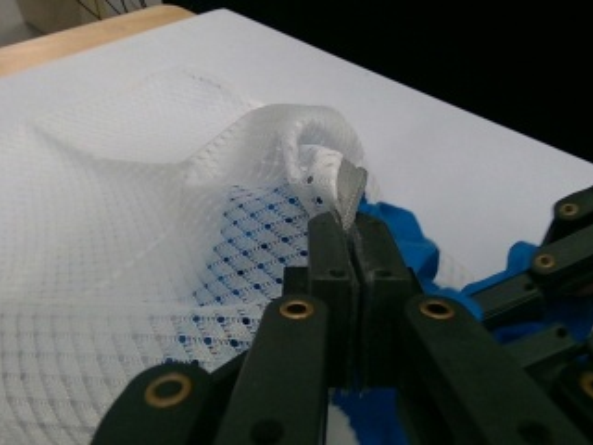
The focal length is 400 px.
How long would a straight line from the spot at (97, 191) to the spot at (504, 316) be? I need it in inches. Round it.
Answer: About 9 in.
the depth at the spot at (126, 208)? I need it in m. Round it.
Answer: About 0.25 m.
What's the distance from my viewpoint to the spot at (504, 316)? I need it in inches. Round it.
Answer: About 5 in.
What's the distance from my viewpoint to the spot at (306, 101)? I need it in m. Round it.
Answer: About 0.36 m.
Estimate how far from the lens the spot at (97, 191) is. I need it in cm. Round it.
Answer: About 26 cm.
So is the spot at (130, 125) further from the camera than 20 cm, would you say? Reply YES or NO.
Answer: YES.
